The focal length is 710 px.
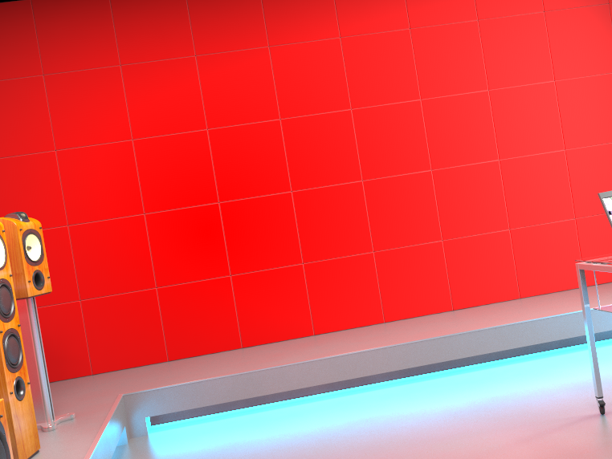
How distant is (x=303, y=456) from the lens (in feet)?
10.5

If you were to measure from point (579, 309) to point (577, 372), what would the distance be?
1.91ft

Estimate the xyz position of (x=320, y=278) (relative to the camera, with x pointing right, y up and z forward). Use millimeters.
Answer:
(102, -339, 4889)

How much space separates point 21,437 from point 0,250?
773 millimetres

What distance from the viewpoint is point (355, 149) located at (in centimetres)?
493

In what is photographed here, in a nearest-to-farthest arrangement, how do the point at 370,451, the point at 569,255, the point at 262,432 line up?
the point at 370,451, the point at 262,432, the point at 569,255

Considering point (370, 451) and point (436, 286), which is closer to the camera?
point (370, 451)

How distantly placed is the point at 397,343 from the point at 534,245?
1.56 m

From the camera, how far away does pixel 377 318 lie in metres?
4.95

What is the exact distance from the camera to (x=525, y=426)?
10.3 ft

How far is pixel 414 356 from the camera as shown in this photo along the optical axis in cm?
416

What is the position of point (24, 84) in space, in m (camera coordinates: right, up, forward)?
(-1.84, 0.95, 4.63)

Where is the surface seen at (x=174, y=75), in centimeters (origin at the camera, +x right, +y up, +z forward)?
(-88, 103, 476)

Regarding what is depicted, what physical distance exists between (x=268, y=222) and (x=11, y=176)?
170 centimetres

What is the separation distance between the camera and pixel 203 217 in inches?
188

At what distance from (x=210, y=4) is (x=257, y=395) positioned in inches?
102

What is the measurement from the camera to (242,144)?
190 inches

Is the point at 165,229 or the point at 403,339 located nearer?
the point at 403,339

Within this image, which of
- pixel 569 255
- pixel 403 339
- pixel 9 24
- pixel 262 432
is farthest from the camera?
pixel 569 255

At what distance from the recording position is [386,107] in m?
4.96

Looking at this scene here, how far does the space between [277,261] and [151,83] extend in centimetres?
146

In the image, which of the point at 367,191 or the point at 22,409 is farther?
the point at 367,191

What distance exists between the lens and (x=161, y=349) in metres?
4.74
